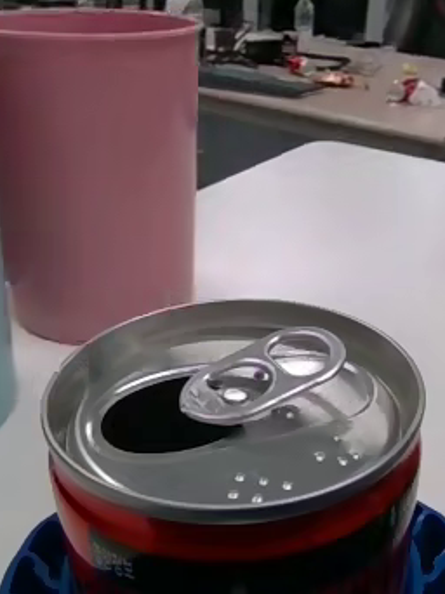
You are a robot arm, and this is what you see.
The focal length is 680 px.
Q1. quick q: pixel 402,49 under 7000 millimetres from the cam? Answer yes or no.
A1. yes

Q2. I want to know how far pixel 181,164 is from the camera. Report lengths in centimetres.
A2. approx. 49.5 centimetres

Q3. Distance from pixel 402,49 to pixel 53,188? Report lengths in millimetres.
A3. approx. 2970 millimetres

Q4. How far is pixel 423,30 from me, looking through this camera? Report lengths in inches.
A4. approx. 120.1 inches

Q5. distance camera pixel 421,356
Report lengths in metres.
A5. approx. 0.511 metres

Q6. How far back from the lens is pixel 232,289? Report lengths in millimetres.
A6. approx. 602 millimetres

